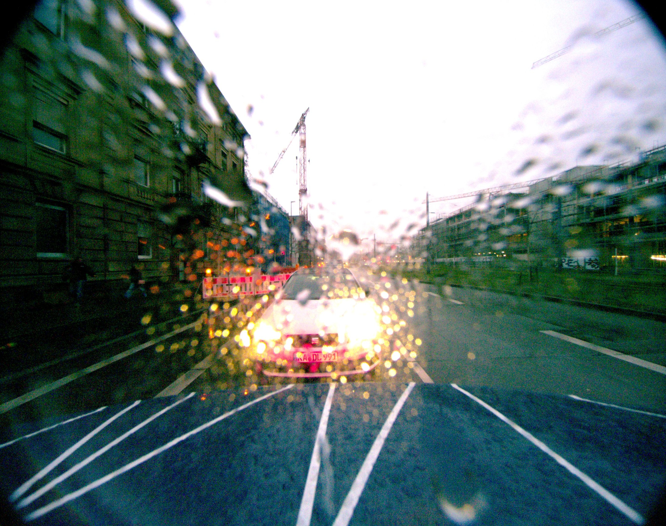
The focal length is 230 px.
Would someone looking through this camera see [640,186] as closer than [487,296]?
No

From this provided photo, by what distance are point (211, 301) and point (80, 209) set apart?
567cm

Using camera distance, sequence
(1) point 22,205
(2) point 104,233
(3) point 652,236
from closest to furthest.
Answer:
(1) point 22,205 → (2) point 104,233 → (3) point 652,236

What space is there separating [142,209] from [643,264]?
6345 cm

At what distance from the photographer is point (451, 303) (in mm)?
8566

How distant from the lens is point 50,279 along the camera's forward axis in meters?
7.75

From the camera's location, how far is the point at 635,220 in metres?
40.3

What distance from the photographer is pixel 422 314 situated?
7.09m

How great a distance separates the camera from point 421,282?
50.5 ft

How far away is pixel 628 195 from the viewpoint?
37073 millimetres

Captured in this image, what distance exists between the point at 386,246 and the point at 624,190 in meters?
38.7

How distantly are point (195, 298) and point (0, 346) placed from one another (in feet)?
18.6

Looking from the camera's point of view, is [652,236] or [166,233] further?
[652,236]

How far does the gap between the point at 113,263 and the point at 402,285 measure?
47.6ft

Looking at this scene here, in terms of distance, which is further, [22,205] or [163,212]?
[163,212]

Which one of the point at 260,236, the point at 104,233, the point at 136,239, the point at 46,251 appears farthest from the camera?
the point at 260,236

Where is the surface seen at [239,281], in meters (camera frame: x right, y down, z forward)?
(-4.37, 0.71, 10.77)

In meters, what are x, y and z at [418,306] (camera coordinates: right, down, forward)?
(3.02, 1.44, 8.35)

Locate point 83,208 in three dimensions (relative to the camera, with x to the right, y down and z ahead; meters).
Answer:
(-9.44, -2.15, 8.82)

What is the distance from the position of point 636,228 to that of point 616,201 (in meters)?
10.2

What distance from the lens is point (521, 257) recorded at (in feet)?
168

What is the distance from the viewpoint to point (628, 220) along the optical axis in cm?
3702

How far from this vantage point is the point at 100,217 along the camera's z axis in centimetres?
937
